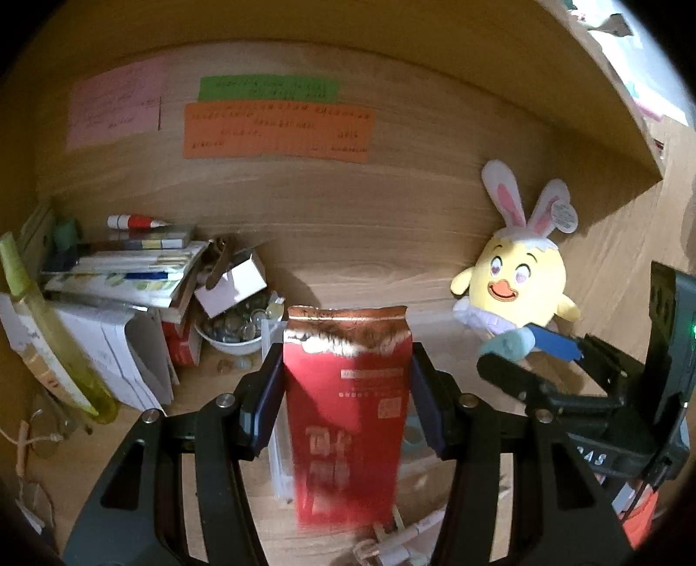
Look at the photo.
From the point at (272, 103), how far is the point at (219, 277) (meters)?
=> about 0.18m
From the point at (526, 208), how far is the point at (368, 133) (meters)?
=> about 0.31m
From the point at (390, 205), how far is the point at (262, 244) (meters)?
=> about 0.17m
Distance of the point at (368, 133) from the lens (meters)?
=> about 0.27m
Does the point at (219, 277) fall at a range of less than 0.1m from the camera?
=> nope
